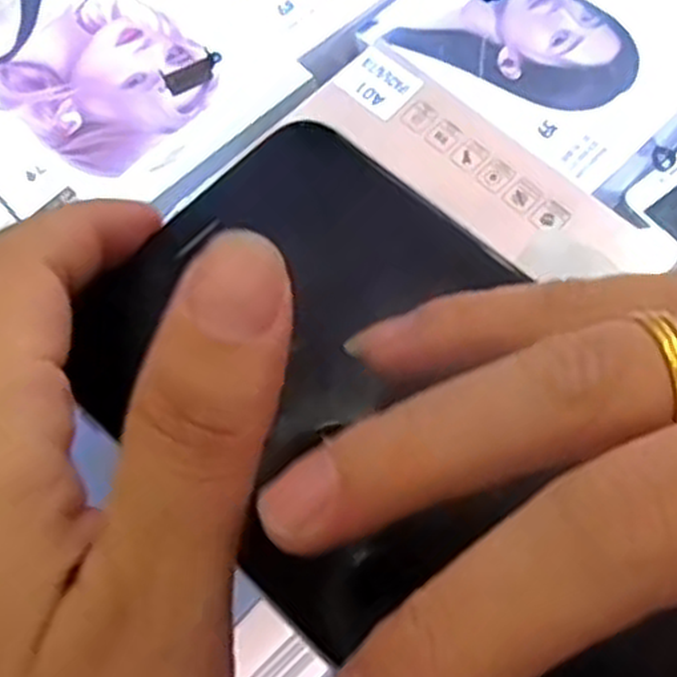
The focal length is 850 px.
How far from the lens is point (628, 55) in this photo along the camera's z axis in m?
0.47

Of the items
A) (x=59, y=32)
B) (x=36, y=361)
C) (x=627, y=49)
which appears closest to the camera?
(x=36, y=361)

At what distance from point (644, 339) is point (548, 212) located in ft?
1.00

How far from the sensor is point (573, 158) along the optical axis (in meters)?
0.45

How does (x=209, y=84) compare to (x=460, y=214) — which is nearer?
(x=460, y=214)

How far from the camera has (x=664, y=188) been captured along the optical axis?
475 millimetres

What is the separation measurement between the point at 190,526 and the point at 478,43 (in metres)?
0.43

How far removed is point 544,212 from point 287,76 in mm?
182

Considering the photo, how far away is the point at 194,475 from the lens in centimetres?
11.5

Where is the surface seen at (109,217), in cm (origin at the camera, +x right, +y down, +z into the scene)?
(-4.3, -2.3, 16.9)

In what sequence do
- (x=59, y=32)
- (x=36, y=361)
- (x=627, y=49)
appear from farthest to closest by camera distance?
1. (x=59, y=32)
2. (x=627, y=49)
3. (x=36, y=361)

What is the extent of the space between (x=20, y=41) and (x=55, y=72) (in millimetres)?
39

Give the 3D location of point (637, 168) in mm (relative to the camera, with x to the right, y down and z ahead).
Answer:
(174, -99, 475)

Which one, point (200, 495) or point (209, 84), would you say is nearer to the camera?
point (200, 495)

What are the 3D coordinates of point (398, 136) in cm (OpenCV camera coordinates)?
(3.2, -10.6, 44.2)

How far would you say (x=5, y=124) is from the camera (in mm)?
520

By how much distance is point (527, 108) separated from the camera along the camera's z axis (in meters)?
0.47

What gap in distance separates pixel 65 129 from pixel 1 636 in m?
0.45

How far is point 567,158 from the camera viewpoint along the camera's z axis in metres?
0.45

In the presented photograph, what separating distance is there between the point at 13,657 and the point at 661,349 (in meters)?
0.09

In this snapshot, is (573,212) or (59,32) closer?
(573,212)

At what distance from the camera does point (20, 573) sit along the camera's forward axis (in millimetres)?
112

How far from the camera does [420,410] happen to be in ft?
0.38
